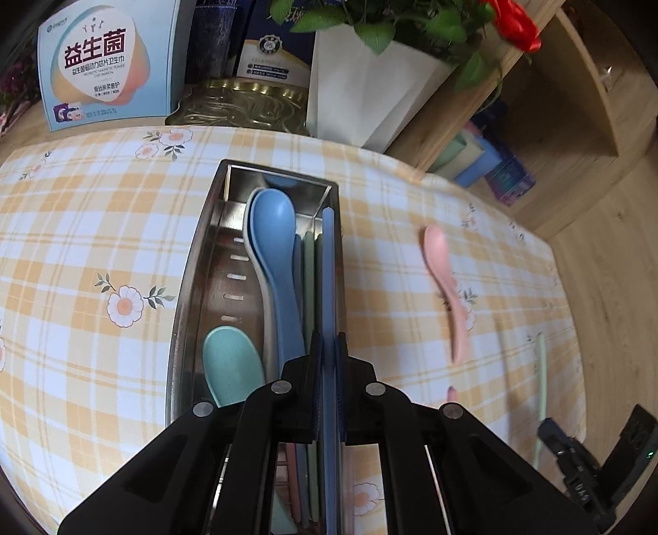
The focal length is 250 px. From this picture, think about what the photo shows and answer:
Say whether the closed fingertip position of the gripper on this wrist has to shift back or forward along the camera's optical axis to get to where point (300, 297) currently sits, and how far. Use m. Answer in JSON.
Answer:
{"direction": "forward", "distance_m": 0.035}

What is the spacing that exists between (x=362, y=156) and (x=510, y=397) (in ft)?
1.14

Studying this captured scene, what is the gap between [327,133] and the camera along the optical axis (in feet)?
0.96

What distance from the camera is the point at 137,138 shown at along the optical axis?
0.20 m

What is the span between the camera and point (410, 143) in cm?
30.4

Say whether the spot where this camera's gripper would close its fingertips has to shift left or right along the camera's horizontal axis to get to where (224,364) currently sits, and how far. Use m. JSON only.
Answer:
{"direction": "left", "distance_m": 0.058}

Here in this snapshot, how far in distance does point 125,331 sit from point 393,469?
17.2 centimetres

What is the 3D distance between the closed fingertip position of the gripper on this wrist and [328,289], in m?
0.03

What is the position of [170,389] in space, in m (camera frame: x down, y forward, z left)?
(0.055, 0.095, 0.075)

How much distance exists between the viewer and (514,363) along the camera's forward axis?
9.62 inches

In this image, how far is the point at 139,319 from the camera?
0.442ft

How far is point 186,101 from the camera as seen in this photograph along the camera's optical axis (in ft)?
0.93

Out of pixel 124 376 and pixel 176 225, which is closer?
pixel 124 376

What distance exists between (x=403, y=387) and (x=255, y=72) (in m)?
0.56

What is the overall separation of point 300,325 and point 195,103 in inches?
14.88

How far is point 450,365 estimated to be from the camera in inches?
8.16

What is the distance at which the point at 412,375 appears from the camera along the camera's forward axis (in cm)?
19.0

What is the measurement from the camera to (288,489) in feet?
0.39

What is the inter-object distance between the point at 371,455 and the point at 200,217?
0.20 m

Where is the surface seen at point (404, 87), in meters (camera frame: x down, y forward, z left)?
(-0.193, 0.201, -0.079)

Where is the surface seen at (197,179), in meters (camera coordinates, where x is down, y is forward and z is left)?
(-0.087, 0.201, 0.120)

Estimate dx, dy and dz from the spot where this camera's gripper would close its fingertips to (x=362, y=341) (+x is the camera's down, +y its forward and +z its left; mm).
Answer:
(17, 58, -27)

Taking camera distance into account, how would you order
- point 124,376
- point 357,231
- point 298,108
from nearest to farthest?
1. point 124,376
2. point 357,231
3. point 298,108

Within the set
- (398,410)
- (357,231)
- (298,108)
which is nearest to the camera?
(398,410)

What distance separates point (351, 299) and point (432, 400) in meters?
0.12

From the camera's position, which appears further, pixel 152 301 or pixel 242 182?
pixel 242 182

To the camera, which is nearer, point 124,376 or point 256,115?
point 124,376
